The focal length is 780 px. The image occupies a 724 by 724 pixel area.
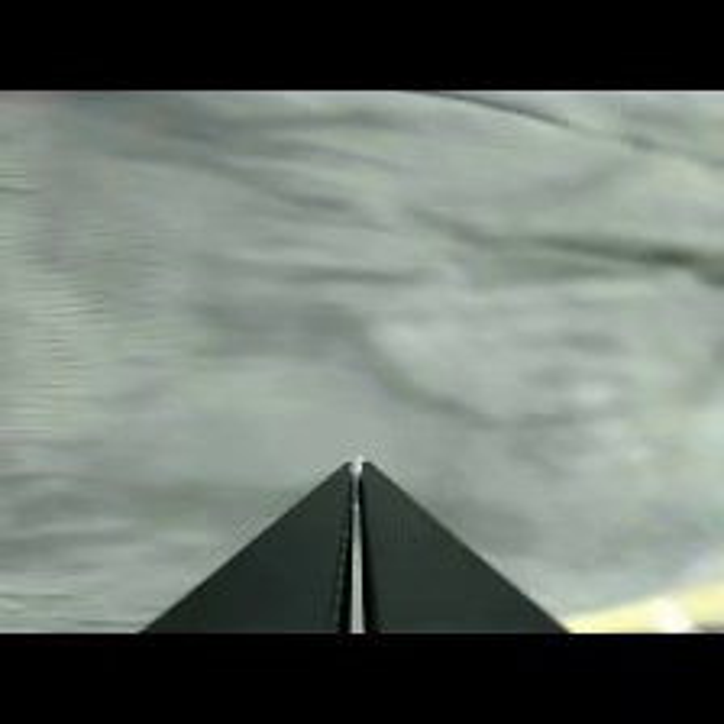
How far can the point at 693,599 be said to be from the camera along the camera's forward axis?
390mm

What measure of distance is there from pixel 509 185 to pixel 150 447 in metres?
0.19

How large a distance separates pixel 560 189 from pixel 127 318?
195 mm

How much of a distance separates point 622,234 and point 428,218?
9.8cm

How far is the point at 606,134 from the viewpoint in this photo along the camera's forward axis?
0.35m

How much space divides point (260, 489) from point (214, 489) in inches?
0.73

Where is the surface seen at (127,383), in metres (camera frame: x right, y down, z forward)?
(-0.079, 0.003, 0.294)

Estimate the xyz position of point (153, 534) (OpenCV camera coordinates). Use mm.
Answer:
(-72, 63, 303)

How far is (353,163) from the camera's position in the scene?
0.31m

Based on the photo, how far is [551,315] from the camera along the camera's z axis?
350mm

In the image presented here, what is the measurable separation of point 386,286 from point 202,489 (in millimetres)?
112

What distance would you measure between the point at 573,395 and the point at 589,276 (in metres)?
0.06

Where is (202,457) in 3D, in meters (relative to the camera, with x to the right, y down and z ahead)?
(-0.053, 0.033, 0.307)

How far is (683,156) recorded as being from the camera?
0.36m

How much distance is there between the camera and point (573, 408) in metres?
0.36

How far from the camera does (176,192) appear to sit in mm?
294

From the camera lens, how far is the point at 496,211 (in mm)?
336

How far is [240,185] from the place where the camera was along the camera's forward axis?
30.0 cm
